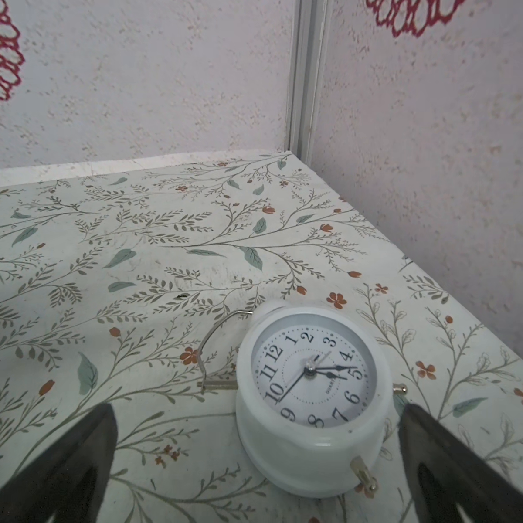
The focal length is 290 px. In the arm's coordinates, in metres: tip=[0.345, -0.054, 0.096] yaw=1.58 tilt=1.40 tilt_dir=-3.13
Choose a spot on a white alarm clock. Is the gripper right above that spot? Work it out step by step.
White alarm clock: pixel (305, 394)
Where the gripper would land: (261, 514)
Error right in the image ≈ 0.023 m
Error up in the image ≈ 0.037 m
Image right, in the arm's axes = (cos(yaw), sin(yaw)) = (cos(1.58), sin(1.58)) = (-0.009, 1.000)
Image up, in the arm's axes = (-sin(yaw), cos(yaw)) = (-1.000, -0.009)
Move = error right * image right + error up * image up = 0.023 * (-0.009, 1.000) + 0.037 * (-1.000, -0.009) = (-0.037, 0.023) m
New position = tip + move = (0.345, -0.054) + (-0.037, 0.023) = (0.308, -0.031) m
Length of the move = sqrt((-0.037)^2 + 0.023^2) = 0.044 m
Lined up (within 0.02 m)? 0.044 >= 0.02, so no
